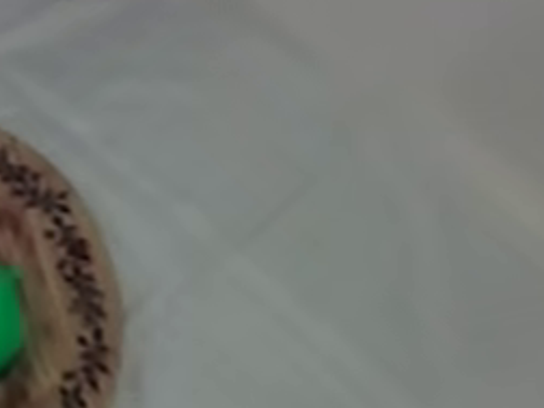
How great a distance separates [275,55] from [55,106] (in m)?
0.181

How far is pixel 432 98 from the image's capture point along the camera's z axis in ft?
2.057

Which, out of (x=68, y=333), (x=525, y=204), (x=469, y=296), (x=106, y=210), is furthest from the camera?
(x=525, y=204)

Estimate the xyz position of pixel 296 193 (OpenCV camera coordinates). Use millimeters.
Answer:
(17, -7, 582)

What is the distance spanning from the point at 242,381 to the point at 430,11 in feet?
0.971

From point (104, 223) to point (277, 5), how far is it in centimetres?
24.9

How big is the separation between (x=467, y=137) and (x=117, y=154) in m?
0.260

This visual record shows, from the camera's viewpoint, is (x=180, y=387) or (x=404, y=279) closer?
(x=180, y=387)

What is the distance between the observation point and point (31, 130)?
548 mm

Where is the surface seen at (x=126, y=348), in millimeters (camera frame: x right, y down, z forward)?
(-86, 83, 481)

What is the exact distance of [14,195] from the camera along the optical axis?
1.676ft

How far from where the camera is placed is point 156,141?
571 mm

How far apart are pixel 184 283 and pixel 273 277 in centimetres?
5.9

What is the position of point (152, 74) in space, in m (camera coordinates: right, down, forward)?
(-0.088, -0.094, 0.604)

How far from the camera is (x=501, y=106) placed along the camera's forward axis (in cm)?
59.4

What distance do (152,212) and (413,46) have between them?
232 mm

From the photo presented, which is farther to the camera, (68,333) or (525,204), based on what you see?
(525,204)

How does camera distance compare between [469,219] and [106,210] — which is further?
[469,219]

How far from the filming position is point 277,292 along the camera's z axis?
0.532 meters

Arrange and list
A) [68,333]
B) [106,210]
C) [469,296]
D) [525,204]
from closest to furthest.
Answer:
[68,333] < [106,210] < [469,296] < [525,204]

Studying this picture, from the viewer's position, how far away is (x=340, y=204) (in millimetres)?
587

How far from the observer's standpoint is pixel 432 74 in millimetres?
618

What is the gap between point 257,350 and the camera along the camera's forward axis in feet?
1.655
